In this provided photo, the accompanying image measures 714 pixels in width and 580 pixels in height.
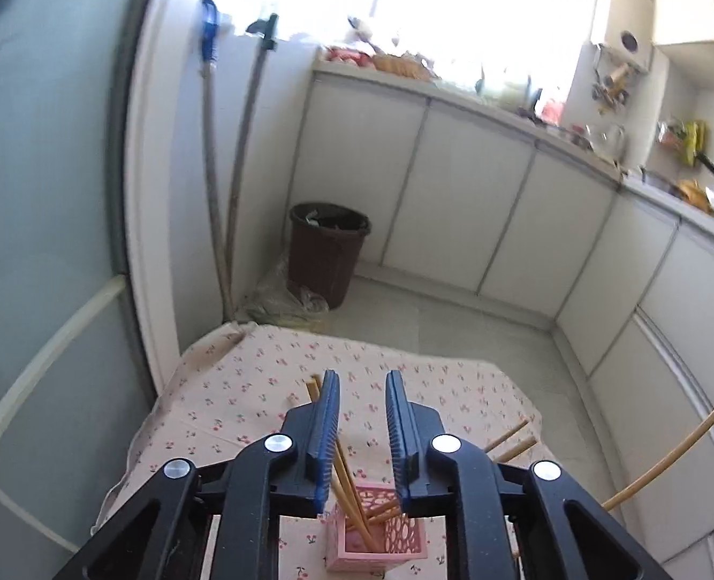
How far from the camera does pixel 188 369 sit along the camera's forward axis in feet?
1.476

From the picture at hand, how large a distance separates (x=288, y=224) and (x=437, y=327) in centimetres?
67.5

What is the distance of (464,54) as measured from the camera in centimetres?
129.0

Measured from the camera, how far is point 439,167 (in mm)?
1049

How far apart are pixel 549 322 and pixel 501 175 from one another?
0.687 meters

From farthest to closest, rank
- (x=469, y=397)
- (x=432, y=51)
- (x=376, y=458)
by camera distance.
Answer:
1. (x=432, y=51)
2. (x=469, y=397)
3. (x=376, y=458)

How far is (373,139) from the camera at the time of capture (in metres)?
1.037

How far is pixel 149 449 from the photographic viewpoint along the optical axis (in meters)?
0.311

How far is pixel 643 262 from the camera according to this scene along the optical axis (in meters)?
0.764

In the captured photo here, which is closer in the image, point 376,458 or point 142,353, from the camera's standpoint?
point 142,353

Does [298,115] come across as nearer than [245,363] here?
No

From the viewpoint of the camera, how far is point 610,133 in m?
1.165

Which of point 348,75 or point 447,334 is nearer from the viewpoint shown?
point 348,75

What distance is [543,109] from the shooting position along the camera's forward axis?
4.331 feet

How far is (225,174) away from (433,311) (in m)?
0.901

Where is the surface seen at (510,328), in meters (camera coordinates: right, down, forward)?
(0.643, 0.160, 1.274)

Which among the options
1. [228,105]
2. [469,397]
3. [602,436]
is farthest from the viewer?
[602,436]

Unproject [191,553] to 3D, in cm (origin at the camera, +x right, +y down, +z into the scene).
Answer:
(-3.6, 5.6, 4.7)

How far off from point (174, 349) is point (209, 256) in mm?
311

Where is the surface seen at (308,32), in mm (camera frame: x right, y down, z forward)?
(-151, -772, 757)

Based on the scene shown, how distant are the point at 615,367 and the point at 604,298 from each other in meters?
0.273

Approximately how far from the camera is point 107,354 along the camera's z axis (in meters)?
0.284

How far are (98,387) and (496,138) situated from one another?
1.200 meters
